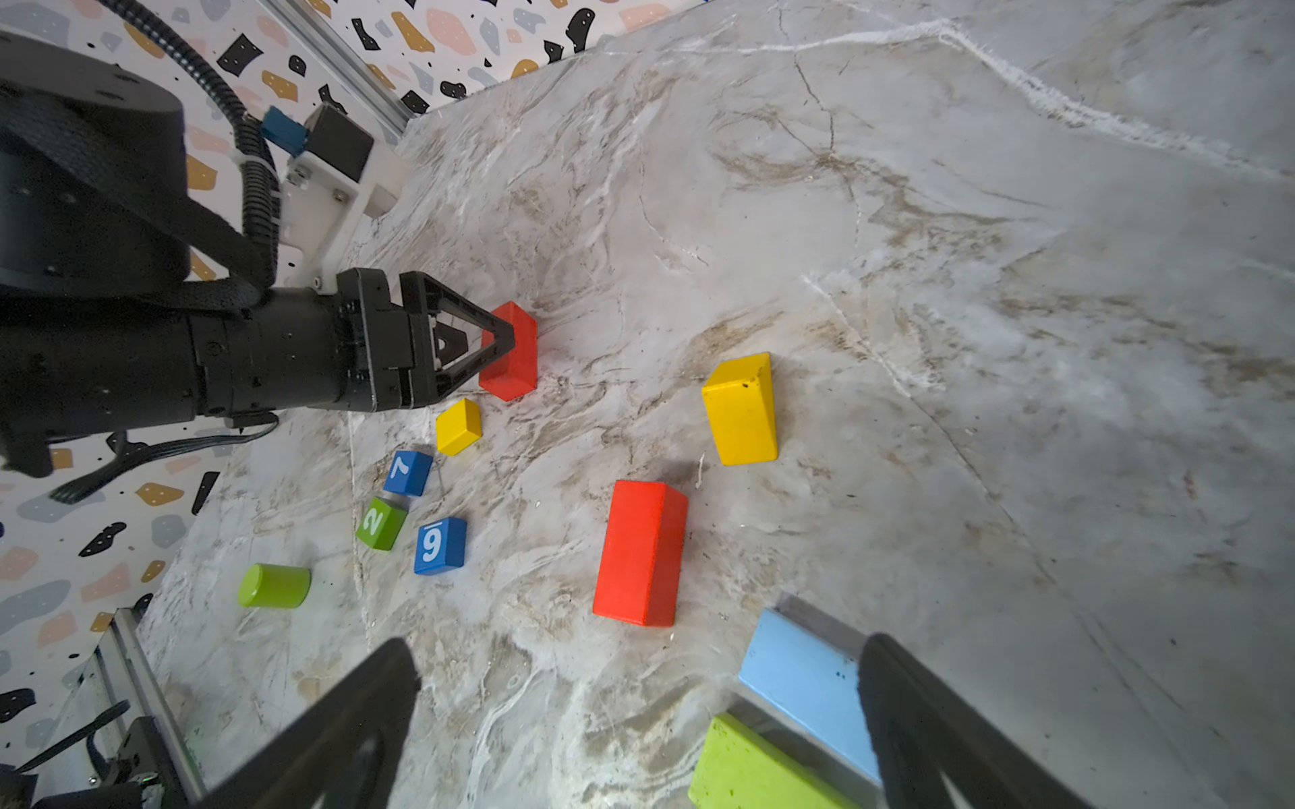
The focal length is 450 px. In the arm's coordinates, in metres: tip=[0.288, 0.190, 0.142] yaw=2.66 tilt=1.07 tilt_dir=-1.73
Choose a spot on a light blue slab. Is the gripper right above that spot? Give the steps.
Light blue slab: at (802, 675)
Spot straight below the gripper: (777, 665)
Error right in the picture ≈ 0.009 m
Error up in the picture ≈ -0.004 m
Picture right, in the arm's axes = (cos(yaw), sin(yaw)) = (cos(2.66), sin(2.66)) = (-0.886, 0.463)
Picture up, in the arm's axes = (-sin(yaw), cos(yaw)) = (-0.463, -0.886)
Move = error right × picture right + error up × picture up = 0.009 × (-0.886, 0.463) + (-0.004) × (-0.463, -0.886) = (-0.006, 0.008) m
Goal = tip + move = (0.288, 0.190) + (-0.006, 0.008) = (0.282, 0.198) m
Length of the move = √((-0.006)² + 0.008²) = 0.010 m
Lined up (within 0.02 m)? 0.010 < 0.02, so yes
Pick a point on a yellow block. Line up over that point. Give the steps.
Yellow block: at (739, 385)
Spot straight below the gripper: (777, 665)
Error right in the picture ≈ 0.005 m (measured in the arm's xy plane; from this camera angle, the point appears left of the landing spot)
Error up in the picture ≈ 0.110 m
Picture right, in the arm's axes = (cos(yaw), sin(yaw)) = (cos(2.66), sin(2.66)) = (-0.886, 0.463)
Picture up, in the arm's axes = (-sin(yaw), cos(yaw)) = (-0.463, -0.886)
Move = error right × picture right + error up × picture up = 0.005 × (-0.886, 0.463) + 0.110 × (-0.463, -0.886) = (-0.055, -0.095) m
Goal = tip + move = (0.288, 0.190) + (-0.055, -0.095) = (0.233, 0.095) m
Length of the move = √((-0.055)² + (-0.095)²) = 0.110 m
Lined up before the move (within 0.02 m)? 0.110 ≥ 0.02, so no
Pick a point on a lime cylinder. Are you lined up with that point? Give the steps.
Lime cylinder: at (276, 585)
Spot straight below the gripper: (777, 665)
Error right in the picture ≈ -0.381 m
Error up in the picture ≈ 0.058 m
Picture right, in the arm's axes = (cos(yaw), sin(yaw)) = (cos(2.66), sin(2.66)) = (-0.886, 0.463)
Picture up, in the arm's axes = (-sin(yaw), cos(yaw)) = (-0.463, -0.886)
Move = error right × picture right + error up × picture up = -0.381 × (-0.886, 0.463) + 0.058 × (-0.463, -0.886) = (0.311, -0.228) m
Goal = tip + move = (0.288, 0.190) + (0.311, -0.228) = (0.599, -0.038) m
Length of the move = √(0.311² + (-0.228)²) = 0.386 m
Lined up (within 0.02 m)? 0.386 ≥ 0.02, so no
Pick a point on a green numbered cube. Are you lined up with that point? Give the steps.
Green numbered cube: at (384, 518)
Spot straight below the gripper: (777, 665)
Error right in the picture ≈ -0.275 m
Error up in the picture ≈ 0.094 m
Picture right, in the arm's axes = (cos(yaw), sin(yaw)) = (cos(2.66), sin(2.66)) = (-0.886, 0.463)
Picture up, in the arm's axes = (-sin(yaw), cos(yaw)) = (-0.463, -0.886)
Move = error right × picture right + error up × picture up = -0.275 × (-0.886, 0.463) + 0.094 × (-0.463, -0.886) = (0.200, -0.211) m
Goal = tip + move = (0.288, 0.190) + (0.200, -0.211) = (0.488, -0.021) m
Length of the move = √(0.200² + (-0.211)²) = 0.291 m
Lined up (within 0.02 m)? 0.291 ≥ 0.02, so no
